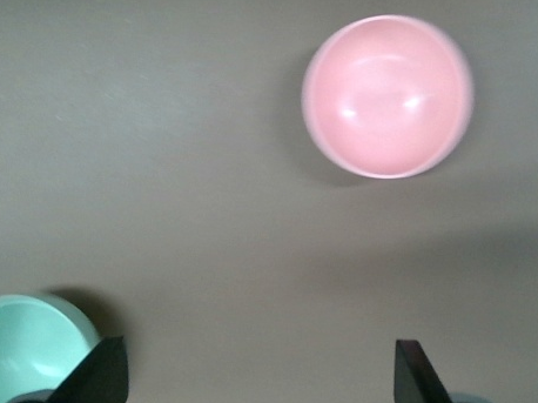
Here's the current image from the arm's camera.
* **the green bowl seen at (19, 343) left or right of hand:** Left.
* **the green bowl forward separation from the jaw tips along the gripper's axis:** 28.9 cm.
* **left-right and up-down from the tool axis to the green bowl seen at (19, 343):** Left: 27.1 cm / down: 13.9 cm.
